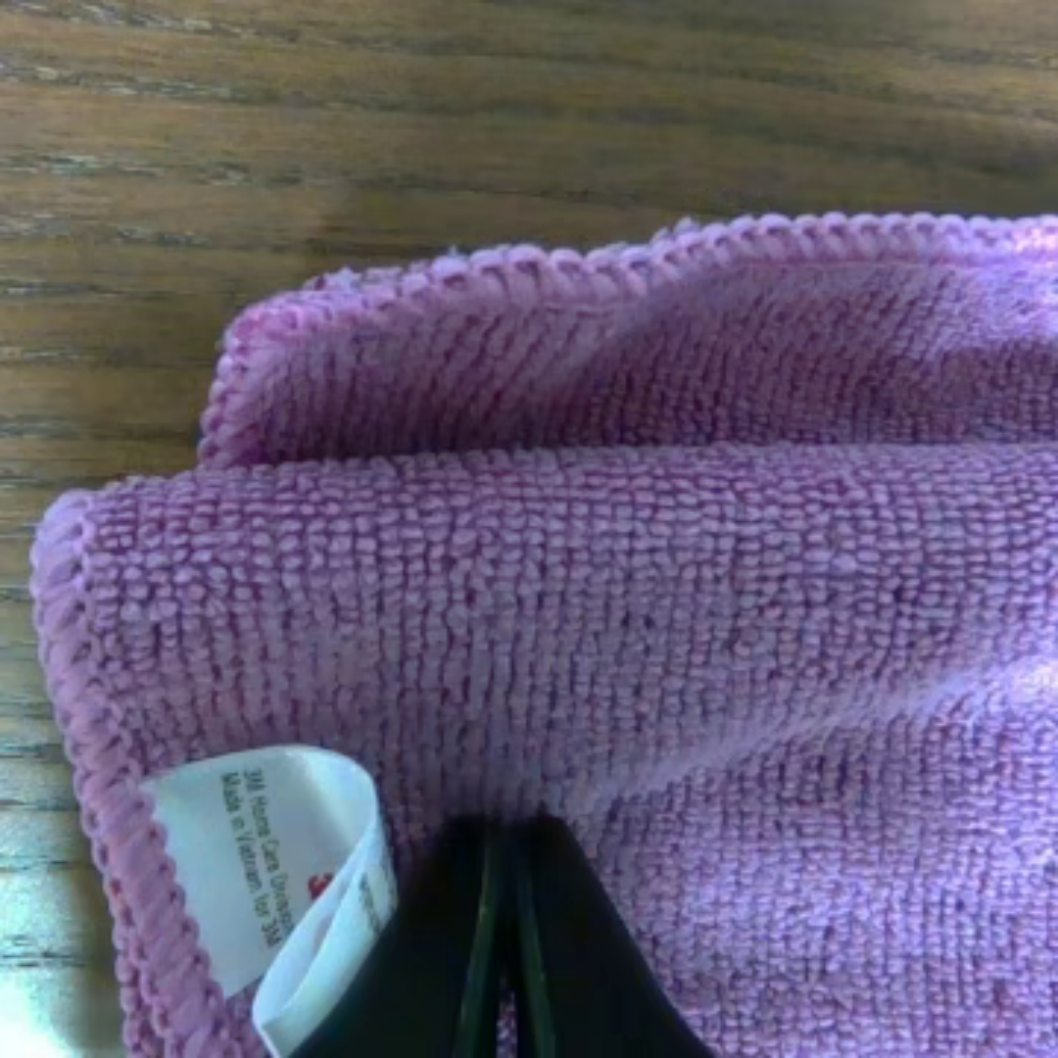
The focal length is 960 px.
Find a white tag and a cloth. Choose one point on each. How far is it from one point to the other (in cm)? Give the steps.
White tag: pixel (268, 812), depth ≈ 8.1 cm
Cloth: pixel (841, 548), depth ≈ 8.2 cm
Difference across the image ≈ 5.4 cm
Depth difference = 8.2 − 8.1 = 0.1 cm
Straight-line distance = √(difference across the image² + depth difference²) = √(5.4² + 0.1²) = 5.4 cm
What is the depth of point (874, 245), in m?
0.088
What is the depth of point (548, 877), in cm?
7.8
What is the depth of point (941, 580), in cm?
8.3
